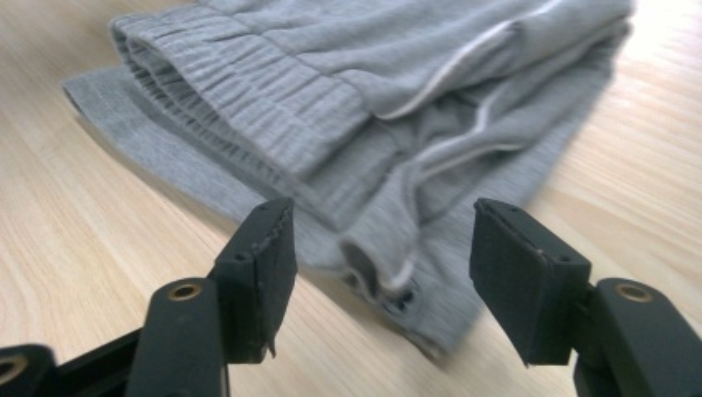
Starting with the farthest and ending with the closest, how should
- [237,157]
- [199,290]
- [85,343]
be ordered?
1. [237,157]
2. [85,343]
3. [199,290]

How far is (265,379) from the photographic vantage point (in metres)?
0.131

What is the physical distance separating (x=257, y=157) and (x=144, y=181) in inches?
2.42

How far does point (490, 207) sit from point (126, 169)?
18.3 centimetres

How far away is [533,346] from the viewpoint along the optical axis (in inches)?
2.89

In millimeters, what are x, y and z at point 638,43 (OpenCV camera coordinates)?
(163, -87, 202)

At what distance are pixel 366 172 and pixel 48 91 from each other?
0.219 m

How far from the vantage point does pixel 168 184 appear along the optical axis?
0.181m

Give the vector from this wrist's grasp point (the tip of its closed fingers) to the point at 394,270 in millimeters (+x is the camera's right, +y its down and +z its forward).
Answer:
(6, 18, 8)

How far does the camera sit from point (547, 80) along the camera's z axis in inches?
7.54

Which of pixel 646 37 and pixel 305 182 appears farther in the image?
pixel 646 37

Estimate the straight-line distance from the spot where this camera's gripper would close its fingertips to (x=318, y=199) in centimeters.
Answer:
5.1

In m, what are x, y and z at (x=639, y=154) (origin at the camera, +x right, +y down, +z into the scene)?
(0.134, -0.020, 0.165)

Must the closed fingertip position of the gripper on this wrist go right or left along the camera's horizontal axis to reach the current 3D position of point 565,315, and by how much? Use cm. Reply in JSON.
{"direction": "right", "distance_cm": 3.4}

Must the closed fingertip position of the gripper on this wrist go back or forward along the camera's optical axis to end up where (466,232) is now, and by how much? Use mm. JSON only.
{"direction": "forward", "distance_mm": 36}

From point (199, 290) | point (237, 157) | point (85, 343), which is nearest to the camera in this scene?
point (199, 290)

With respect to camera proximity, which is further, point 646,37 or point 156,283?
point 646,37

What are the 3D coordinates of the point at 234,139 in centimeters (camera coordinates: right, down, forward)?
(-5.8, -2.9, 18.0)

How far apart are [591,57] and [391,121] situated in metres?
0.124

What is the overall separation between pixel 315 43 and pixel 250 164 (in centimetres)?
7.6

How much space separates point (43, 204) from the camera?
0.597ft

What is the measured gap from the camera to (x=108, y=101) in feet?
0.686

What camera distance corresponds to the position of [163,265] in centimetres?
15.9

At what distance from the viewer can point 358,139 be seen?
6.75 inches

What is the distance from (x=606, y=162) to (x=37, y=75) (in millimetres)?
343

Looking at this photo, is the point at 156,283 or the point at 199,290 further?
the point at 156,283

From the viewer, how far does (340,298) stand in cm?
14.3
